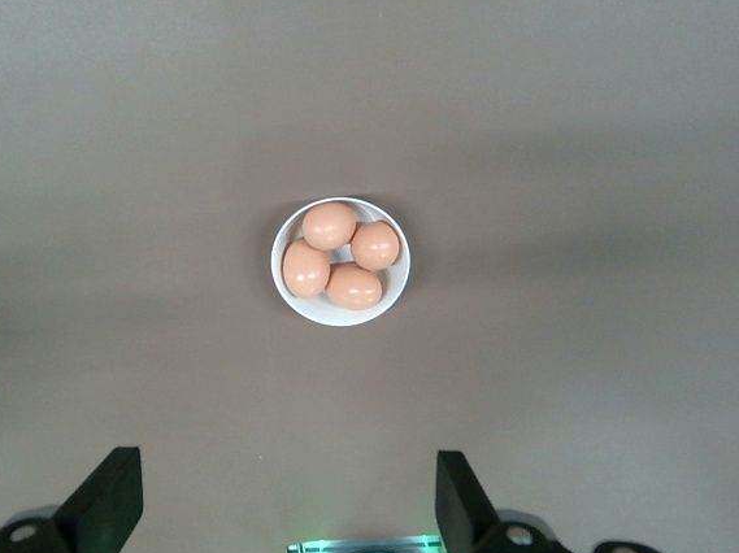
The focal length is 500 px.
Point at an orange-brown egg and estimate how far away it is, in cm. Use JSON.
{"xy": [353, 288], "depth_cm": 43.9}
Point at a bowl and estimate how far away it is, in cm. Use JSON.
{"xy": [318, 309], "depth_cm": 45.8}
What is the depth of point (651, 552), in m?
0.096
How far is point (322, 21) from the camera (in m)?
0.400
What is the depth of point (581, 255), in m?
0.476
